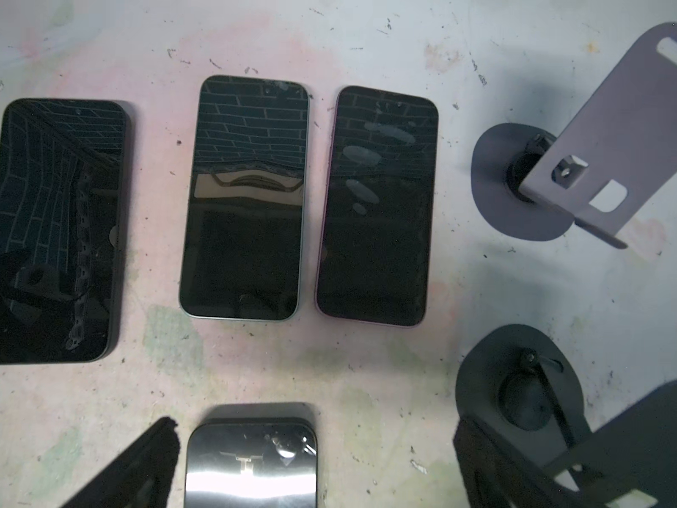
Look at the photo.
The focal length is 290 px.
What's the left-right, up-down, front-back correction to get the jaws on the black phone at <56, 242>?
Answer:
14.9 cm left; 2.3 cm up; 9.6 cm forward
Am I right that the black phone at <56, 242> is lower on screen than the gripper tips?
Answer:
no
